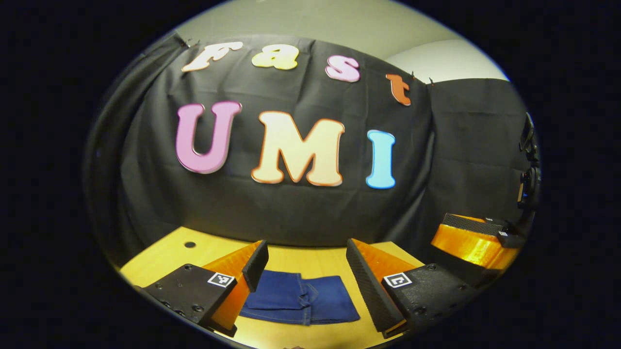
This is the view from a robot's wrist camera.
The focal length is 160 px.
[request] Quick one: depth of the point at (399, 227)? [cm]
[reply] 68.1 centimetres.
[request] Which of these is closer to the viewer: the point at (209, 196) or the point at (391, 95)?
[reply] The point at (209, 196).
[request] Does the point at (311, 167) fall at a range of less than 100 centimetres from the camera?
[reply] Yes.
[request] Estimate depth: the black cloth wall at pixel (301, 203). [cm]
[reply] 56.7 centimetres.
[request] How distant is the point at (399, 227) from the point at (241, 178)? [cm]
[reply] 79.3 centimetres.
